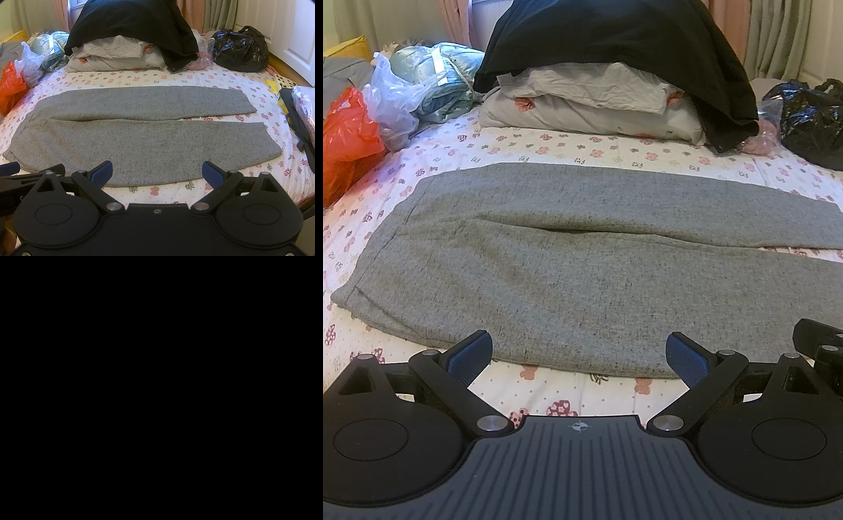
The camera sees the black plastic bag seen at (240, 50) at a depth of 576 mm.
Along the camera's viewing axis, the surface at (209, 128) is 377 mm out.
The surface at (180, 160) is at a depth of 315 mm.
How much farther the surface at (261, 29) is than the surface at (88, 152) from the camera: 341 mm.
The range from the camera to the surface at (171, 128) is 382 mm.
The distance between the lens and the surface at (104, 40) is 546 mm.
